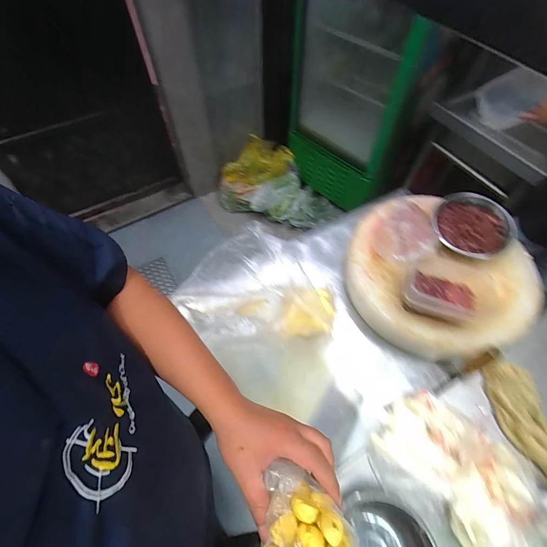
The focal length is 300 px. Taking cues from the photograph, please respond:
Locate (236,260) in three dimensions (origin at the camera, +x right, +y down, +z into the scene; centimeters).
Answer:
(-7.7, -2.7, 63.4)

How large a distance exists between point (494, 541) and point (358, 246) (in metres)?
0.544

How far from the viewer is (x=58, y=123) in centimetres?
126.7

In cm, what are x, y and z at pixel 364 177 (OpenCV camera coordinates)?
(47.8, -50.0, 158.5)

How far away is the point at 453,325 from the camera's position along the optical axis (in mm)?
623

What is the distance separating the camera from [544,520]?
0.399 meters

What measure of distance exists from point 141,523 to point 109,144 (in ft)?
5.428

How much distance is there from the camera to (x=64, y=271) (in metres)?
0.275

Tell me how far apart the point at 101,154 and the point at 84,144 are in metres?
0.080

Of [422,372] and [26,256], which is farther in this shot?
[422,372]

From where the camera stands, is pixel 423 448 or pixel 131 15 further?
pixel 131 15

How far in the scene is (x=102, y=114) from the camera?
1365 millimetres

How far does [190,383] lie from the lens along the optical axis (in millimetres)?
363

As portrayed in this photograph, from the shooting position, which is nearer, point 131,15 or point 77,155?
point 131,15

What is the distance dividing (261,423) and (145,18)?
1426 mm

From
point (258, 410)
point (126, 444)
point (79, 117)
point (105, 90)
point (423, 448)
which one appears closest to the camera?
point (126, 444)

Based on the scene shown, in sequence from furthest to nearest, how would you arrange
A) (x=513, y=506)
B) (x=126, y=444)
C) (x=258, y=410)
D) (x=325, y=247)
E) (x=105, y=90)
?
(x=105, y=90) > (x=325, y=247) > (x=513, y=506) > (x=258, y=410) > (x=126, y=444)

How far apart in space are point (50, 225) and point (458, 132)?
1235 millimetres

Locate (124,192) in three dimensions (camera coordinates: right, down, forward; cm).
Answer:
(-82.8, -45.1, 168.7)

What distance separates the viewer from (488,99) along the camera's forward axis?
1092 millimetres

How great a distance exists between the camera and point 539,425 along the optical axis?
1.847 ft

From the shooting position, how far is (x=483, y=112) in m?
1.149

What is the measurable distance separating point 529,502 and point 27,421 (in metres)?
0.621
